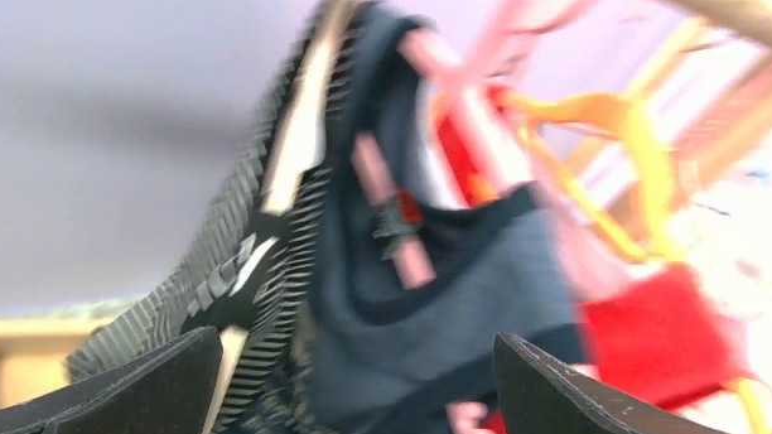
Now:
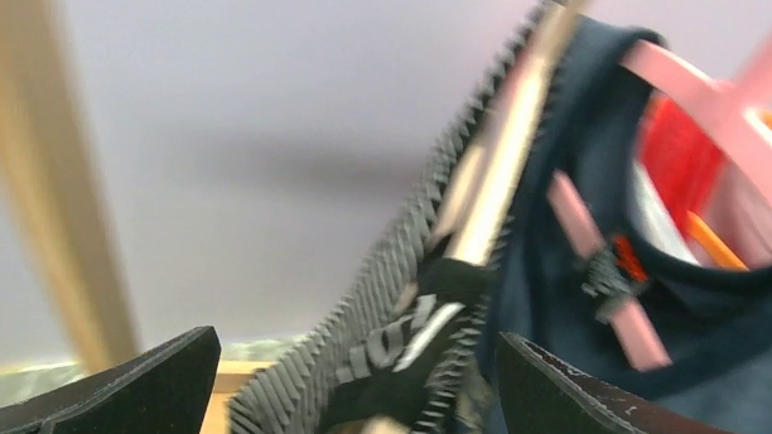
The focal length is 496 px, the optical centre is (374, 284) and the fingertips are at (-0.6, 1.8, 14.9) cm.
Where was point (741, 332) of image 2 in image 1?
[464, 253]
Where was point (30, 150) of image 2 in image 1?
out of view
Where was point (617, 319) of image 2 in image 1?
[396, 255]
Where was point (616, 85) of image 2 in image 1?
[398, 65]
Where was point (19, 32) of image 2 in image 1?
out of view
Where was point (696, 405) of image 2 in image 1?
[438, 310]
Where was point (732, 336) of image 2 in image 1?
[461, 257]
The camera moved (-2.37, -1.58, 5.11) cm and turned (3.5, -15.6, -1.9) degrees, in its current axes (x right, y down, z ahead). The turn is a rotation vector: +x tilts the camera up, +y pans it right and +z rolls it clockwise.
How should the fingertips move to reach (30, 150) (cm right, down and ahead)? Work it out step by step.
Match in image 1: out of view, so can't triangulate
Depth by eye: about 16.5 cm
Right of the camera: about -11.6 cm
Down from the camera: about -4.5 cm
Offset = (right, down, depth) - fingertips = (-11.6, -4.5, 16.5) - (-0.6, 1.8, 14.9) = (-11.0, -6.3, 1.6) cm
Between the fingers? no
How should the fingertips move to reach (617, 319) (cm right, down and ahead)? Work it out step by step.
Match in image 1: (396, 255)
Lens distortion: small
Without the rotation = (396, 255) rotated by (-3.5, 15.6, 1.9) degrees = (537, 288)
Shift in x = 537 - 617 = -80 px
Pixels from centre = 537 - 374 = 163 px
Depth = (focal length * move right - pixels from centre * move ahead) / shift = (496 * (-2.37) - 163 * 5.11) / (-80) = (-1175.52 - 832.93) / (-80) = -2008.45 / (-80) = 25.1 cm
Right of the camera = (x - centre x) * depth / focal length = (617 - 374) * 25.1 / 496 = 12.3 cm
Down from the camera = (y - centre y) * depth / focal length = (319 - 284) * 25.1 / 496 = 1.8 cm
Offset = (right, down, depth) - fingertips = (12.3, 1.8, 25.1) - (-0.6, 1.8, 14.9) = (12.9, 0.0, 10.2) cm
Between the fingers? no
